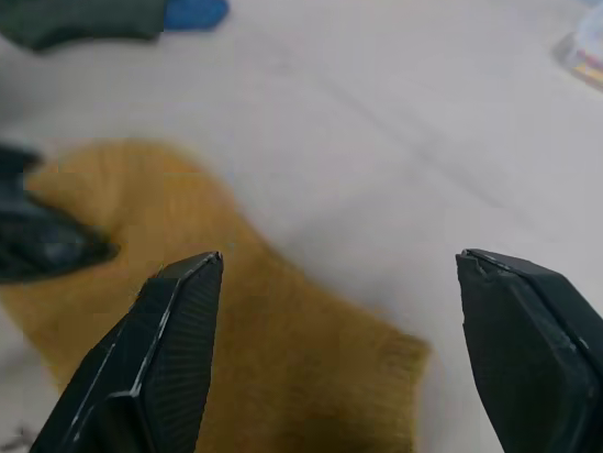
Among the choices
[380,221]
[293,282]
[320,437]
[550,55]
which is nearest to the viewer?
[320,437]

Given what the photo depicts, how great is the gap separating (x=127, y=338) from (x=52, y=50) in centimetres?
22.1

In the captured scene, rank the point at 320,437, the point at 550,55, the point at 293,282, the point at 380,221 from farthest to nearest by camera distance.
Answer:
the point at 550,55, the point at 380,221, the point at 293,282, the point at 320,437

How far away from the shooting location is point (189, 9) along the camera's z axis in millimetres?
265

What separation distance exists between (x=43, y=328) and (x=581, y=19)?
56.5 centimetres

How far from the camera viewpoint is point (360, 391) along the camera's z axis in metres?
0.132

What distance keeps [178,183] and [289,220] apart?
4.8 centimetres

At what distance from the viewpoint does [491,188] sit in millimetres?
235

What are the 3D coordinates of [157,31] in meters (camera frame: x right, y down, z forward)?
(-0.082, -0.111, 0.244)

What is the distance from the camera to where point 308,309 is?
14.9cm

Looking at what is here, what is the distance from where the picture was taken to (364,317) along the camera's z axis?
0.491 ft

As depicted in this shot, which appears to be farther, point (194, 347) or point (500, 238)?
point (500, 238)

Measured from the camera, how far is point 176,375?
69 millimetres

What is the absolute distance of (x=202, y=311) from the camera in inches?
3.39

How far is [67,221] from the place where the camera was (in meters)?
0.138

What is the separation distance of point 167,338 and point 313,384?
0.248 ft

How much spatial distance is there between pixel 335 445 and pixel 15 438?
0.285 ft

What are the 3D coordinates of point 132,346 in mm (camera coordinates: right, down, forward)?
(-25, 18, 64)

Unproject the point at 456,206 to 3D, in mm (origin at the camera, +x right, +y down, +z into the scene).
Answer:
(78, -10, 219)

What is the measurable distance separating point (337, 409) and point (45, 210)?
0.109 m

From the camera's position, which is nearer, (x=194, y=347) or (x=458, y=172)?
(x=194, y=347)

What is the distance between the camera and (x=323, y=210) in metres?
0.193

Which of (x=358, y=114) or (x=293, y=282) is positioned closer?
(x=293, y=282)
